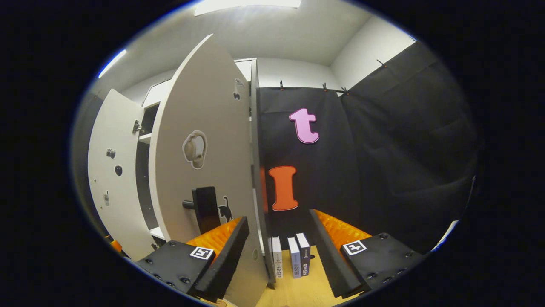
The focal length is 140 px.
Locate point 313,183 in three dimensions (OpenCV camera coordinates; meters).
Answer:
(0.244, 0.186, 0.782)

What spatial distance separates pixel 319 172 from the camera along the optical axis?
0.792 meters

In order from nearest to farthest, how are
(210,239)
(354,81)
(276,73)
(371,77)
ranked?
(210,239)
(371,77)
(354,81)
(276,73)

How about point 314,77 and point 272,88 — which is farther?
point 314,77

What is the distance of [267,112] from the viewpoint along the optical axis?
0.831m

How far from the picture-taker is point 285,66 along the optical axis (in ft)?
5.181

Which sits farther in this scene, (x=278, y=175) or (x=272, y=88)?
(x=272, y=88)

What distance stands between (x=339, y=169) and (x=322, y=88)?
0.766 m

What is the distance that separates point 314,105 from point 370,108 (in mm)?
414

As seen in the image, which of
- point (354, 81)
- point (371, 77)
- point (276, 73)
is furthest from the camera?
point (276, 73)

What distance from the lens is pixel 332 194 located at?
0.776 m

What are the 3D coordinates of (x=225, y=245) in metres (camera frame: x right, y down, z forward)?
(-0.037, 0.078, 0.080)

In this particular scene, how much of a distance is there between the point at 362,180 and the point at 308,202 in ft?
1.369

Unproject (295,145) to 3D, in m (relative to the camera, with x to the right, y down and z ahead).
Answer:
(0.132, -0.076, 0.805)

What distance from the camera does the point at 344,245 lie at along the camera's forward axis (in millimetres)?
62

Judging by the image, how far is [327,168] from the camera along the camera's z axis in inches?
31.37

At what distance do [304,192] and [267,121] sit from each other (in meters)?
0.534

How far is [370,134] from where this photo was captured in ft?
2.406

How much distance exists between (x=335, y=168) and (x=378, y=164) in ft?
0.978

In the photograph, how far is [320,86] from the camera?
1001 mm

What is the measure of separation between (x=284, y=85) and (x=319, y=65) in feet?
4.594

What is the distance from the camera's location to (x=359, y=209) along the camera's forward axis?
75.7 centimetres

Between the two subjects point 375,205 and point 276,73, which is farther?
point 276,73
